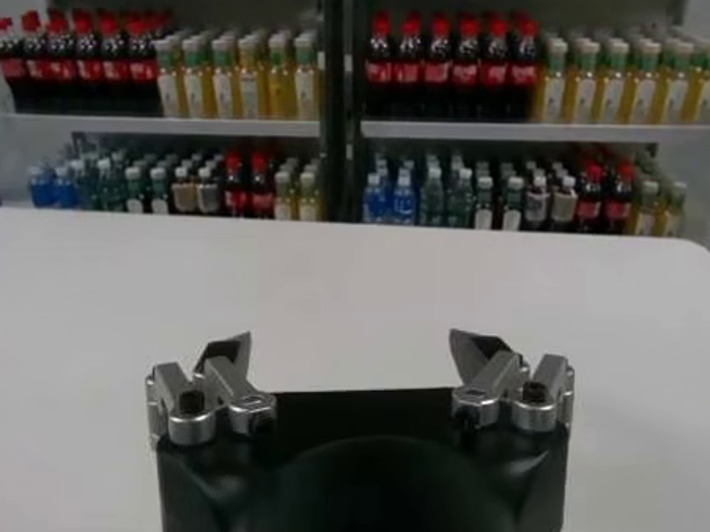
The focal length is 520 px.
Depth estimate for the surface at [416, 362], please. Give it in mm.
Roughly 394 mm.
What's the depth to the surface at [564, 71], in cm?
Roughly 125.9 cm.
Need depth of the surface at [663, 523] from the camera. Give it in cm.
Roughly 27.6 cm.
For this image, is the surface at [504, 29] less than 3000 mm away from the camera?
Yep.
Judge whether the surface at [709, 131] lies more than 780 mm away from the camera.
Yep.
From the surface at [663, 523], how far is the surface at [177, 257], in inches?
Roughly 18.2 in.
